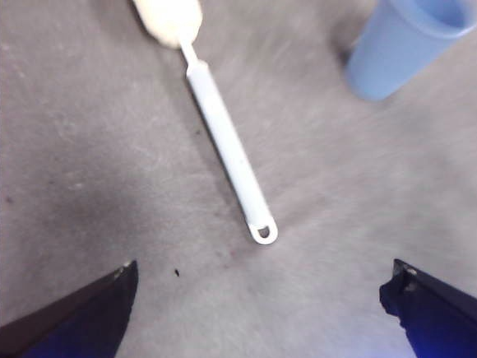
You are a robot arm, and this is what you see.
forward reach from fingertips to the cup @ 400,49: 23 cm
the brush @ 231,155 distance from viewpoint: 30 cm
the cup @ 400,49 offset left or right of the gripper: right by 12 cm
